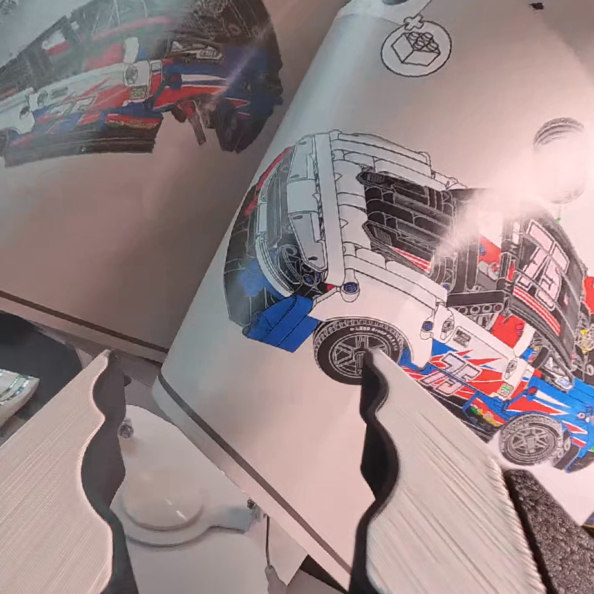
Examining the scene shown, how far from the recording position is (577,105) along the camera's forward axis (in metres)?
0.218

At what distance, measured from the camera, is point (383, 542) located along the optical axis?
2.88 inches

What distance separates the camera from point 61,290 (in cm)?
26.5

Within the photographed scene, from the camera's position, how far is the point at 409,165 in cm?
19.9

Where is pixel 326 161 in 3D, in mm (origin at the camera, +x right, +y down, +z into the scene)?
(9, -44, 201)

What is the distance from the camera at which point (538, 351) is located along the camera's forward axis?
21.4 centimetres

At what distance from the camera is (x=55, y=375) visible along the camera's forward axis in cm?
48.7

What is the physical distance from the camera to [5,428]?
403 millimetres

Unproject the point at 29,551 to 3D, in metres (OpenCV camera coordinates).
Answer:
(-0.039, 0.037, 0.066)

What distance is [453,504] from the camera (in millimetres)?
82

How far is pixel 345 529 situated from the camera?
0.175m

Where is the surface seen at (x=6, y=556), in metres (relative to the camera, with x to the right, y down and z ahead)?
(-0.042, 0.037, 0.064)
